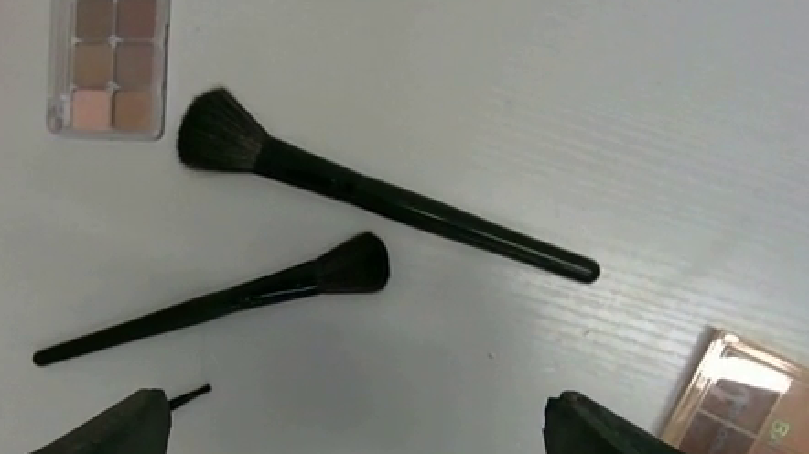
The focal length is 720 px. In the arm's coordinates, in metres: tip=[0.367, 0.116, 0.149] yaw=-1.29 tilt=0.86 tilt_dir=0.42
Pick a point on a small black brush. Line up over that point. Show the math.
Small black brush: pixel (222, 140)
Spot straight below the gripper: (419, 345)
Error right in the picture: about -0.084 m
Error up in the picture: about 0.091 m
Picture right, in the arm's axes = (cos(yaw), sin(yaw)) = (cos(-1.29), sin(-1.29)) = (0.277, -0.961)
Picture up, in the arm's axes = (-sin(yaw), cos(yaw)) = (0.961, 0.277)
Move = error right * picture right + error up * picture up = -0.084 * (0.277, -0.961) + 0.091 * (0.961, 0.277) = (0.064, 0.106) m
New position = tip + move = (0.367, 0.116) + (0.064, 0.106) = (0.431, 0.222) m
Length of the move = sqrt(0.064^2 + 0.106^2) = 0.124 m
Lined up before the move (within 0.02 m)? 0.124 >= 0.02, so no
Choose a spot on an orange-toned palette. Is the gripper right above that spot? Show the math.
Orange-toned palette: pixel (755, 414)
Spot straight below the gripper: (419, 345)
Error right in the picture: about 0.137 m
Error up in the picture: about -0.028 m
Picture right, in the arm's axes = (cos(yaw), sin(yaw)) = (cos(-1.29), sin(-1.29)) = (0.277, -0.961)
Picture up, in the arm's axes = (-sin(yaw), cos(yaw)) = (0.961, 0.277)
Move = error right * picture right + error up * picture up = 0.137 * (0.277, -0.961) + (-0.028) * (0.961, 0.277) = (0.011, -0.139) m
New position = tip + move = (0.367, 0.116) + (0.011, -0.139) = (0.378, -0.023) m
Length of the move = sqrt(0.011^2 + (-0.139)^2) = 0.139 m
Lined up (within 0.02 m)? 0.139 >= 0.02, so no
